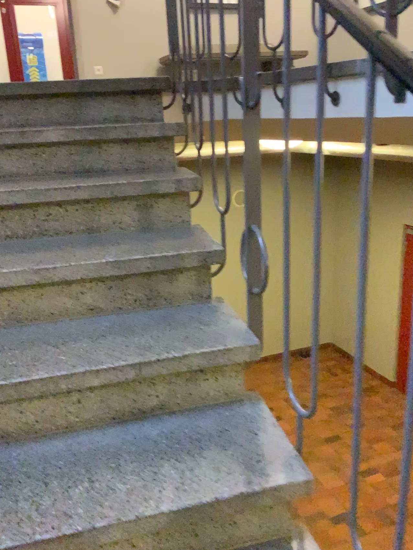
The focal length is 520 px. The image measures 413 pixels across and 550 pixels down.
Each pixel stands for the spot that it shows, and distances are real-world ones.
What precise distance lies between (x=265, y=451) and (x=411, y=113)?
1.19 metres

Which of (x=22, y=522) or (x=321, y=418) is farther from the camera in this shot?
(x=321, y=418)

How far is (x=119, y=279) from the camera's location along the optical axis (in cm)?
147

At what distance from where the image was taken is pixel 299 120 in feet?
6.68

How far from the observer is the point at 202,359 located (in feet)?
4.07

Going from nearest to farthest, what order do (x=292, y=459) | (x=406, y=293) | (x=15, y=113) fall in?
(x=406, y=293) < (x=292, y=459) < (x=15, y=113)

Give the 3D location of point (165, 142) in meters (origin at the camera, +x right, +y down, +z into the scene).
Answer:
(-0.16, -0.51, 1.99)

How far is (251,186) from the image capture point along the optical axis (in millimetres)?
1247

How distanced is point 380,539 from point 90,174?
1478 millimetres

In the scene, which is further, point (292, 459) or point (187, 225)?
point (187, 225)

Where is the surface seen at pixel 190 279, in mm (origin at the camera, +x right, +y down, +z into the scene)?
(-48, 12, 1521)

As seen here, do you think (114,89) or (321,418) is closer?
(321,418)

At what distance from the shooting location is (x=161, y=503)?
98cm

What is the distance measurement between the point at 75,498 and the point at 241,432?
387 mm

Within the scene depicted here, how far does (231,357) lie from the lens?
126cm

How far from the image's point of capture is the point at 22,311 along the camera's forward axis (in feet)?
4.70

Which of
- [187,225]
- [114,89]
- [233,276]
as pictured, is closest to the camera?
[233,276]

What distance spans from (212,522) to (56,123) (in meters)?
1.55

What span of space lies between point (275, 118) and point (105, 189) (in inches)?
36.7

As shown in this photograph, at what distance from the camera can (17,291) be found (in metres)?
1.42

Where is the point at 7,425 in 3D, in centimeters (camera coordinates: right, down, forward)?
(-46, 35, 120)

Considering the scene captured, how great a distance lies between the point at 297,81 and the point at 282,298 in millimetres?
1113

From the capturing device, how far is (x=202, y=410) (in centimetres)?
129
